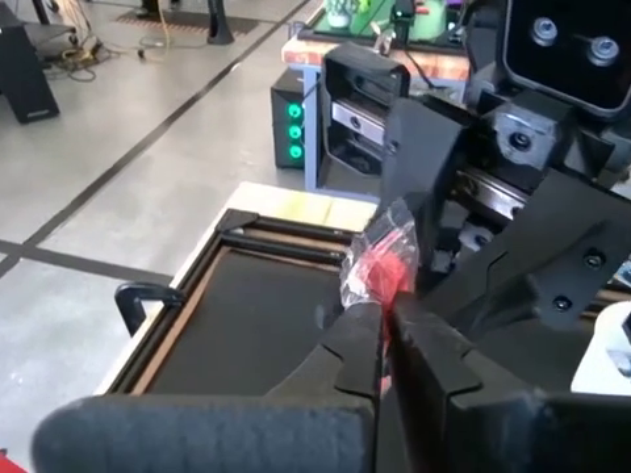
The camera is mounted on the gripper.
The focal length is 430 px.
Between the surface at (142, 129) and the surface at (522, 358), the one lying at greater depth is the surface at (142, 129).
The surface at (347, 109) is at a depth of 0.186 metres.
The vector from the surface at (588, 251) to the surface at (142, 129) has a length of 3.063 metres.
